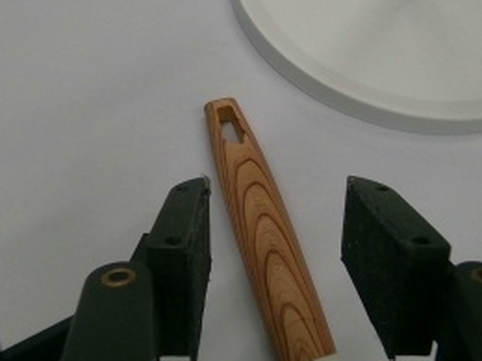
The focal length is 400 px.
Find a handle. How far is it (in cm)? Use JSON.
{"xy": [264, 243], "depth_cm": 15.0}
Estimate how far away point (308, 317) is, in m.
0.140
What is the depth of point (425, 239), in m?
0.074
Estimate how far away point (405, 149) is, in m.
0.193
